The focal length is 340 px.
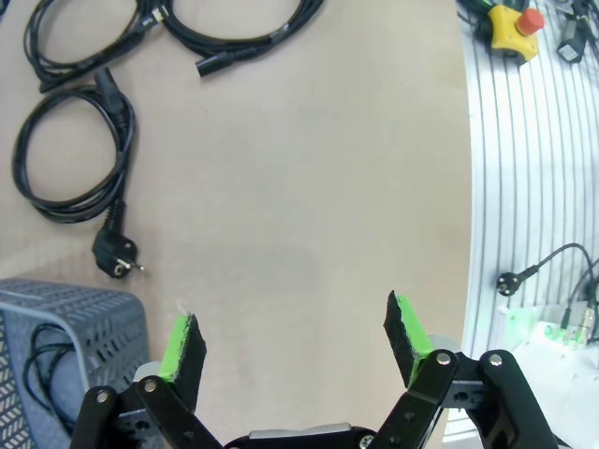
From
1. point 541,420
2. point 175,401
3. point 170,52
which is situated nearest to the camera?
point 541,420

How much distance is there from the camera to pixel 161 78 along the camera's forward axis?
0.936 feet

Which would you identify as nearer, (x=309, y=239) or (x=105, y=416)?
(x=105, y=416)

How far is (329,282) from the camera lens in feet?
0.972

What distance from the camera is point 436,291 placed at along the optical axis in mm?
301

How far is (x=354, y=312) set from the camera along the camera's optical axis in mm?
298

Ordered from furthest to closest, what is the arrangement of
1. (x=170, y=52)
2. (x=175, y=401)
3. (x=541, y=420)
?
(x=170, y=52) > (x=175, y=401) > (x=541, y=420)

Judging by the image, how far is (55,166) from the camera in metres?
0.282

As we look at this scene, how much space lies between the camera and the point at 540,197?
17.84 inches

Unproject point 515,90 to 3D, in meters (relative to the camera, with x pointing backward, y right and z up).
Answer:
(-0.447, 0.352, 0.228)

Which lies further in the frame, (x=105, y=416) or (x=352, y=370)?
(x=352, y=370)

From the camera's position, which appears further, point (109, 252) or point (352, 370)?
point (352, 370)

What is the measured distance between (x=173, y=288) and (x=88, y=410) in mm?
219

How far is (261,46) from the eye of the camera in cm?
27.9

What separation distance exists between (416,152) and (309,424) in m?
0.282

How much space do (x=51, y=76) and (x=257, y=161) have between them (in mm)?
250

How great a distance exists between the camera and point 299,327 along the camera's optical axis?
296 mm

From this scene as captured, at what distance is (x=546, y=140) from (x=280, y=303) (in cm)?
50.4

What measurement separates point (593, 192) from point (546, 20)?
0.350m

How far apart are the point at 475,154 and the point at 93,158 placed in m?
0.489

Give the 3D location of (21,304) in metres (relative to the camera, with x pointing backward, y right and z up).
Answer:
(-0.178, -0.198, -0.053)

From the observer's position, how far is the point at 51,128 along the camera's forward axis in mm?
281

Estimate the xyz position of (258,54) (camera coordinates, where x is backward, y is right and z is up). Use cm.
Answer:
(-28.3, -3.8, 16.0)
